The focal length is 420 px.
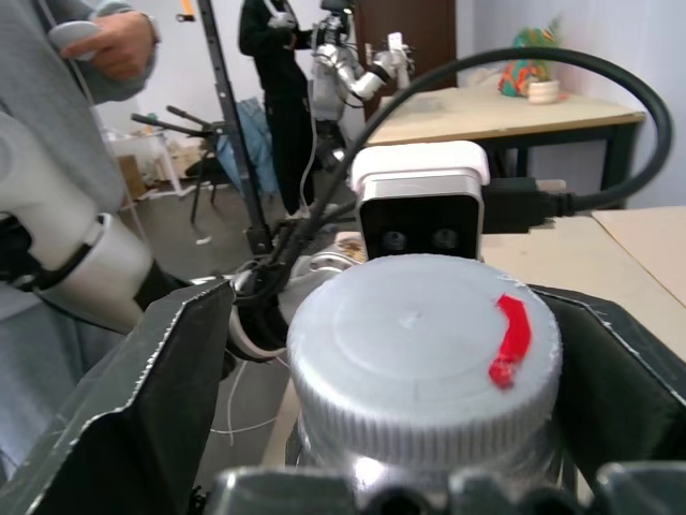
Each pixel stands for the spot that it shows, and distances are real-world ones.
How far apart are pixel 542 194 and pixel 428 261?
8.1cm

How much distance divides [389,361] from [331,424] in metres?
0.013

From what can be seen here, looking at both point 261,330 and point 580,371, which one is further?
point 261,330

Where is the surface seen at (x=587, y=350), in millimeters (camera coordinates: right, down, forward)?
(41, 15, 69)

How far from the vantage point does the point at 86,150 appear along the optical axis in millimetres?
567

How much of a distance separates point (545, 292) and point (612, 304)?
1.1cm

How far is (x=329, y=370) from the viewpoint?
7.0 centimetres

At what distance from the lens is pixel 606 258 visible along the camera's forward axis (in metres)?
0.534

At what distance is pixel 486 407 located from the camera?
6.3 centimetres

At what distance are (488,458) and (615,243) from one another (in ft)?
2.028

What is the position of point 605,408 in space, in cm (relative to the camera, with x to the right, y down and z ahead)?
(4.2, 2.4, 6.6)

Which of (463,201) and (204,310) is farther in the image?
(463,201)

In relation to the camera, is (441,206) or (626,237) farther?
(626,237)

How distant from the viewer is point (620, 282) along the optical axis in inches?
18.93

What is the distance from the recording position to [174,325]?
0.069 metres

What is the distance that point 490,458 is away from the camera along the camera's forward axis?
0.061 metres

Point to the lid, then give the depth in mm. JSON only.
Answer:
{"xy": [422, 359], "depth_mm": 68}

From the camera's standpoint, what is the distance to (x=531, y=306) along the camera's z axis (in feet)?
0.246
